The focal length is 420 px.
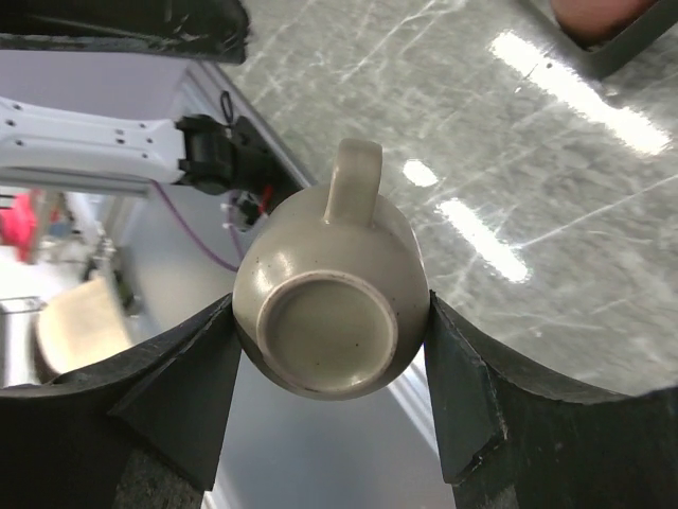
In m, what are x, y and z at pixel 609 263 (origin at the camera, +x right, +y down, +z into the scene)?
(0.222, 0.010, 0.348)

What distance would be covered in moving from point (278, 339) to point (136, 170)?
0.425 meters

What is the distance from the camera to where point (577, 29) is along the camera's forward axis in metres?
0.298

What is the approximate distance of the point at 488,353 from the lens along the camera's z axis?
0.090m

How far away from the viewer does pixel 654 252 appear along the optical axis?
12.93 inches

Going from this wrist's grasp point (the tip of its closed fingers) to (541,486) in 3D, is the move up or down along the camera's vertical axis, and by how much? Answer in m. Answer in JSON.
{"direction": "down", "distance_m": 0.016}

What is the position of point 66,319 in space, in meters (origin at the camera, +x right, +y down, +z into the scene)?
(-0.911, 0.219, 1.335)

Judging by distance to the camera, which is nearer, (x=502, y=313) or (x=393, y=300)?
(x=393, y=300)

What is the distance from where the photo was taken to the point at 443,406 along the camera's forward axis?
0.369 ft

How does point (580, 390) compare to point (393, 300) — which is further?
point (393, 300)

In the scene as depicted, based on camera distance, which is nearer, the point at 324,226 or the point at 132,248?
the point at 324,226

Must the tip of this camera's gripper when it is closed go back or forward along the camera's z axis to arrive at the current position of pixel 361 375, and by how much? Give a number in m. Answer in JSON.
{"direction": "back", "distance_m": 0.029}

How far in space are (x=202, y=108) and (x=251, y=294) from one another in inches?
27.02

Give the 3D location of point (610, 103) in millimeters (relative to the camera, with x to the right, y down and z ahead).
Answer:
(222, -125, 346)

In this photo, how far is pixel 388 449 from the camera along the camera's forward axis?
0.485 m

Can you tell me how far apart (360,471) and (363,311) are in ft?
1.547

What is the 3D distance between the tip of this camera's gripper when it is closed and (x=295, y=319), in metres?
0.034

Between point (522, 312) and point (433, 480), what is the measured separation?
212mm

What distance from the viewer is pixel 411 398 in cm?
46.6

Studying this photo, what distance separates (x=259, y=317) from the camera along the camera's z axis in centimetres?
11.4

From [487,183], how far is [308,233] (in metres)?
0.338

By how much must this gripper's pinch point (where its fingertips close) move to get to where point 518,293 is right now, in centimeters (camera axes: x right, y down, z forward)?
(16.9, 2.1, 24.5)

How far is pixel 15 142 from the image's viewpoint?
0.377m

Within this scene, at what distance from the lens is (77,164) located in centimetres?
42.6

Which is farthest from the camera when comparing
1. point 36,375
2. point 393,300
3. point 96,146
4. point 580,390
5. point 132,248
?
point 36,375

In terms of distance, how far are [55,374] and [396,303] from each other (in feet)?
4.795

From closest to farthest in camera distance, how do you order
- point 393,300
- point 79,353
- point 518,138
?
point 393,300, point 518,138, point 79,353
